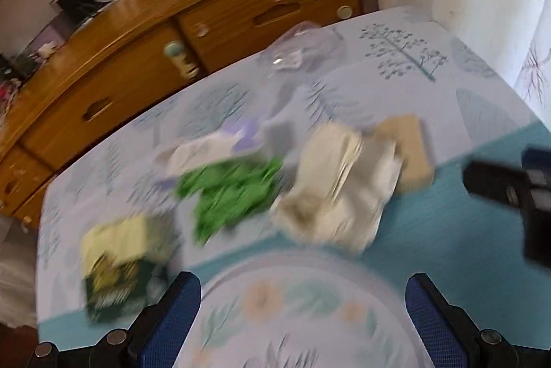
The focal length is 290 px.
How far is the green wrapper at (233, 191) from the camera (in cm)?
24.2
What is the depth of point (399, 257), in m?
0.206
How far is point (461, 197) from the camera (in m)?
0.212
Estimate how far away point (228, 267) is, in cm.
23.5
